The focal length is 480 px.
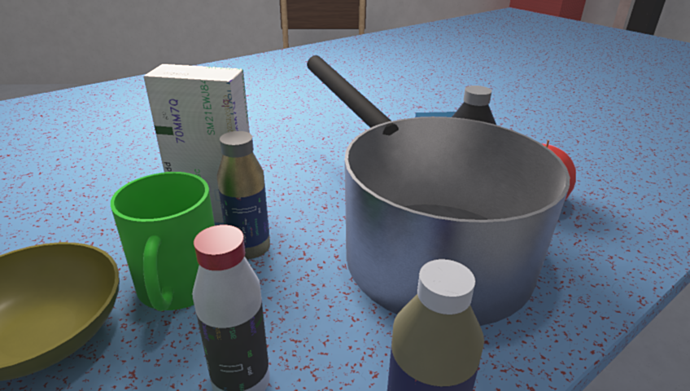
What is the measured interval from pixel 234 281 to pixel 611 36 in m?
1.382

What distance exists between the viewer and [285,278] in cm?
47.0

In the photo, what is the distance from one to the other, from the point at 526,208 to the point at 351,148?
0.196m

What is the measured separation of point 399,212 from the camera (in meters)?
0.372

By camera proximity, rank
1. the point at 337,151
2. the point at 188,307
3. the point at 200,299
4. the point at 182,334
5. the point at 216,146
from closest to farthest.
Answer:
the point at 200,299
the point at 182,334
the point at 188,307
the point at 216,146
the point at 337,151

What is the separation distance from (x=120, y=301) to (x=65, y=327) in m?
0.047

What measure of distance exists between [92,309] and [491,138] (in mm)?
423

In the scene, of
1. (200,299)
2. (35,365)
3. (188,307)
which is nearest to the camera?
(200,299)

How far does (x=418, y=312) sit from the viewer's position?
26.9cm

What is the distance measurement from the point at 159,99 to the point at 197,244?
239 mm

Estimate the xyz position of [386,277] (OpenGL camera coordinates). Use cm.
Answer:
(3.6, -7.1, -41.6)

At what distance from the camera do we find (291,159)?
0.682m

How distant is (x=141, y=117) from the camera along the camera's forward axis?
2.627 ft

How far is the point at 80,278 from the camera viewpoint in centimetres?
44.5

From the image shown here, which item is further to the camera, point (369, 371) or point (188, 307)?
point (188, 307)

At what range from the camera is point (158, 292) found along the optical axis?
37.6 centimetres

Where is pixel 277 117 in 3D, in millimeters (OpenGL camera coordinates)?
(-113, 131, -808)

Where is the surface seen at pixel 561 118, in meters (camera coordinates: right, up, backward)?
(0.370, 0.132, -0.820)

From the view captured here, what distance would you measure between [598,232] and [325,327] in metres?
0.336

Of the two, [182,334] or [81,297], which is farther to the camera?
[81,297]

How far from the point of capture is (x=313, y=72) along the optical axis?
605mm

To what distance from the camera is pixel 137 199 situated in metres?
0.442
